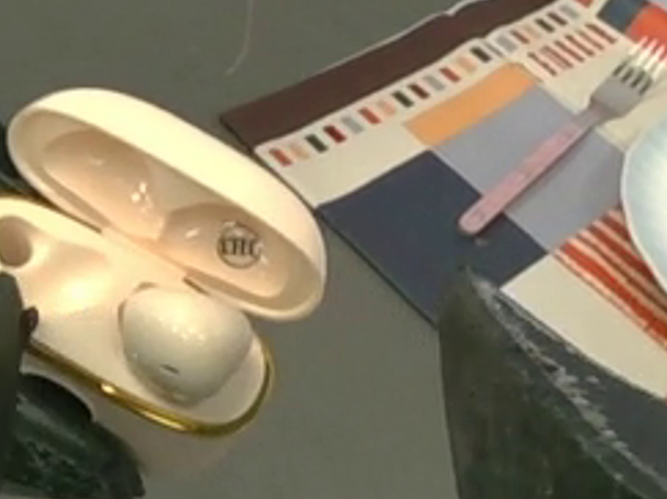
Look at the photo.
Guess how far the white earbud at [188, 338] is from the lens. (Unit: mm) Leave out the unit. 148
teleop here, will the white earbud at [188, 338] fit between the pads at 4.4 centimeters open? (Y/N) Y
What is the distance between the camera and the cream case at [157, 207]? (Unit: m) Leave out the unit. 0.167
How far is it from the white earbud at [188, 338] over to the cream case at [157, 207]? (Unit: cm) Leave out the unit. 2.6
